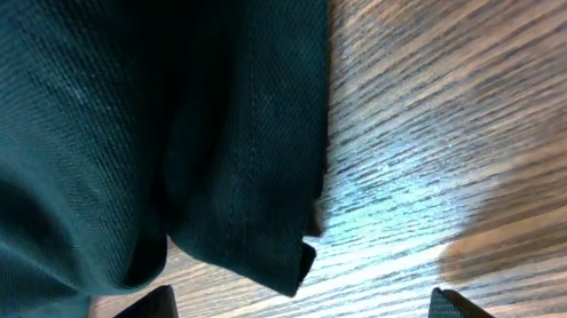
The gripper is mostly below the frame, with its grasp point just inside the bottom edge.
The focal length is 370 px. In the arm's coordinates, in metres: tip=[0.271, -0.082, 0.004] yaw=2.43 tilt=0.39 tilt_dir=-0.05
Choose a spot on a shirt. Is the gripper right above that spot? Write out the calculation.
Shirt: pixel (292, 264)
Going straight down, the gripper lands at: (330, 252)
Error right in the picture: about -0.008 m
Error up in the picture: about 0.002 m
Picture right, in the arm's axes = (cos(yaw), sin(yaw)) = (cos(2.43), sin(2.43)) = (-0.757, 0.653)
Picture up, in the arm's axes = (-sin(yaw), cos(yaw)) = (-0.653, -0.757)
Move = error right * picture right + error up * picture up = -0.008 * (-0.757, 0.653) + 0.002 * (-0.653, -0.757) = (0.005, -0.007) m
Goal = tip + move = (0.271, -0.082) + (0.005, -0.007) = (0.276, -0.089) m
Length of the move = sqrt(0.005^2 + (-0.007)^2) = 0.009 m
Lined up (within 0.02 m)? 0.009 < 0.02, so yes
